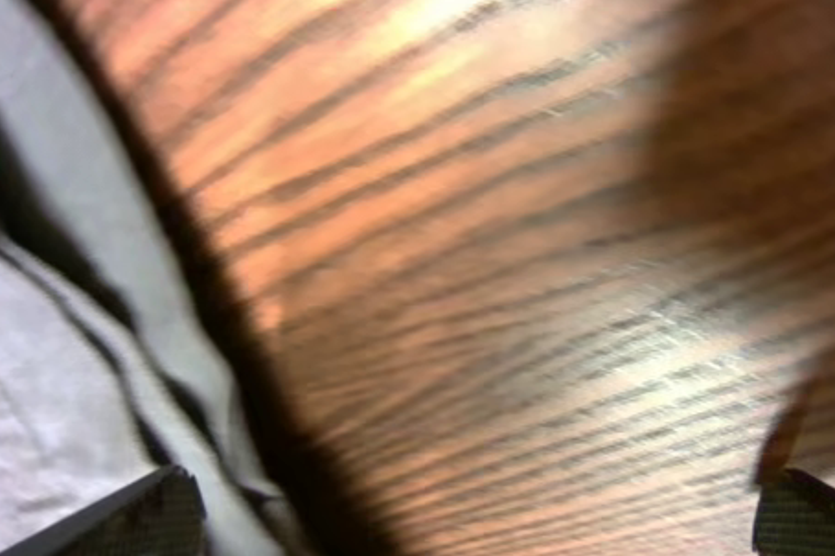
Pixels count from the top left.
<question>Seen from my wrist camera, is the grey cloth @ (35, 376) above or below my line, and how far in mm?</question>
<answer>up by 5</answer>
<question>Tell me the distance from the camera to the grey cloth. [mm] Digits only.</question>
<answer>118</answer>
<question>how far is the grey cloth off the gripper centerline, left or right in mm?</question>
<answer>left by 89</answer>
